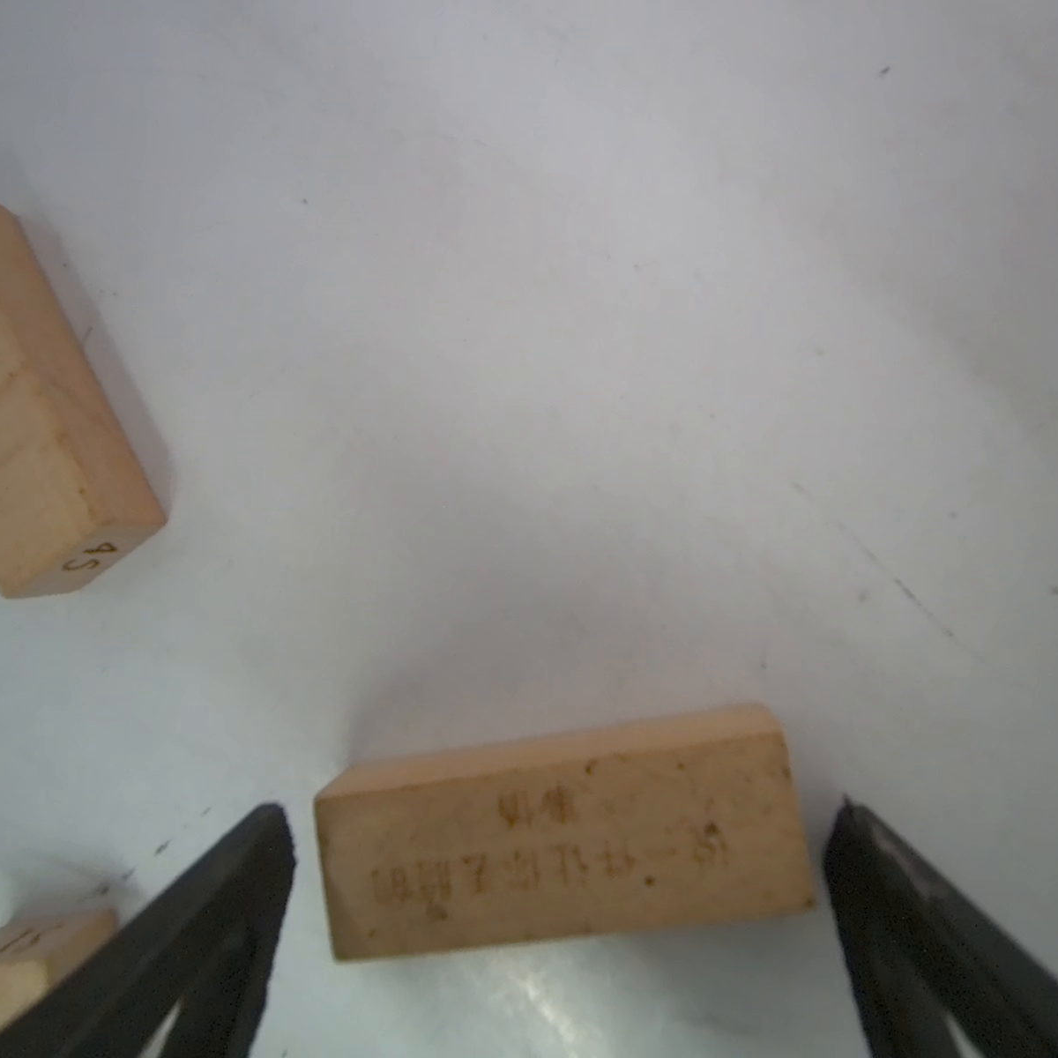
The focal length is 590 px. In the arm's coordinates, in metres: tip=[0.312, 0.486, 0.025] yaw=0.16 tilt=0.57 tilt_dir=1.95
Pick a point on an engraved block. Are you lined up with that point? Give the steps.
Engraved block: at (559, 860)
Where the gripper would land: (549, 840)
Gap right in the image ≈ 0.003 m
Gap up in the image ≈ -0.001 m
Image right, in the arm's axes = (cos(yaw), sin(yaw)) = (cos(0.16), sin(0.16)) = (0.987, 0.159)
Image up, in the arm's axes = (-sin(yaw), cos(yaw)) = (-0.159, 0.987)
Move = gap right * image right + gap up * image up = 0.003 * (0.987, 0.159) + (-0.001) * (-0.159, 0.987) = (0.003, -0.001) m
Goal = tip + move = (0.312, 0.486) + (0.003, -0.001) = (0.315, 0.485) m
Length of the move = sqrt(0.003^2 + (-0.001)^2) = 0.003 m
Lined up (within 0.02 m)? 0.003 < 0.02, so yes
